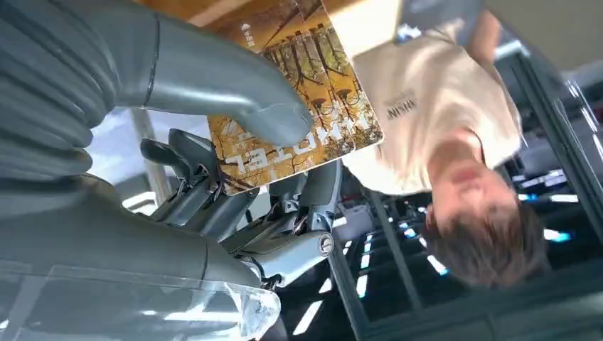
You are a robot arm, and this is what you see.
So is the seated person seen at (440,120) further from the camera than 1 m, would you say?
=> no
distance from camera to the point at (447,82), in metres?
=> The point at (447,82) has a depth from the camera of 0.726 m.
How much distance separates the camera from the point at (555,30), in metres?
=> The image puts the point at (555,30) at a depth of 0.207 m.
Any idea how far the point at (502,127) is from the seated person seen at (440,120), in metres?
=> The Euclidean distance from the point at (502,127) to the seated person seen at (440,120) measures 0.155 m.
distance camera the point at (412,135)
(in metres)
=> From the viewpoint of this photo, the point at (412,135) is 0.735 m away.
